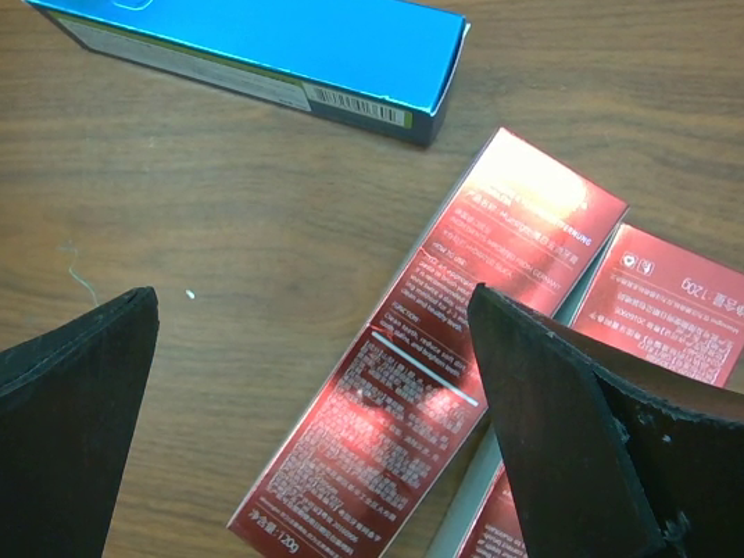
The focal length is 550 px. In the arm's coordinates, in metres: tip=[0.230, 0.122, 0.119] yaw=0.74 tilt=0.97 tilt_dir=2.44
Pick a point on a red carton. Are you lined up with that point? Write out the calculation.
Red carton: pixel (522, 225)
Where the gripper would land, going straight down: (357, 289)
Gap right in the image ≈ 0.068 m
Gap up in the image ≈ 0.025 m
Image right, in the arm's axes = (cos(yaw), sin(yaw)) = (cos(0.74), sin(0.74)) = (0.738, 0.674)
Image up, in the arm's axes = (-sin(yaw), cos(yaw)) = (-0.674, 0.738)
Move = gap right * image right + gap up * image up = 0.068 * (0.738, 0.674) + 0.025 * (-0.674, 0.738) = (0.033, 0.064) m
Goal = tip + move = (0.230, 0.122) + (0.033, 0.064) = (0.263, 0.186) m
Length of the move = sqrt(0.033^2 + 0.064^2) = 0.072 m
Lined up (within 0.02 m)? 0.072 >= 0.02, so no
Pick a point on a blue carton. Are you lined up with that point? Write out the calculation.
Blue carton: pixel (353, 57)
Where the gripper would land, going straight down: (357, 289)
Gap right in the image ≈ 0.006 m
Gap up in the image ≈ 0.089 m
Image right, in the arm's axes = (cos(yaw), sin(yaw)) = (cos(0.74), sin(0.74)) = (0.738, 0.674)
Image up, in the arm's axes = (-sin(yaw), cos(yaw)) = (-0.674, 0.738)
Move = gap right * image right + gap up * image up = 0.006 * (0.738, 0.674) + 0.089 * (-0.674, 0.738) = (-0.056, 0.070) m
Goal = tip + move = (0.230, 0.122) + (-0.056, 0.070) = (0.174, 0.192) m
Length of the move = sqrt((-0.056)^2 + 0.070^2) = 0.090 m
Lined up (within 0.02 m)? 0.090 >= 0.02, so no
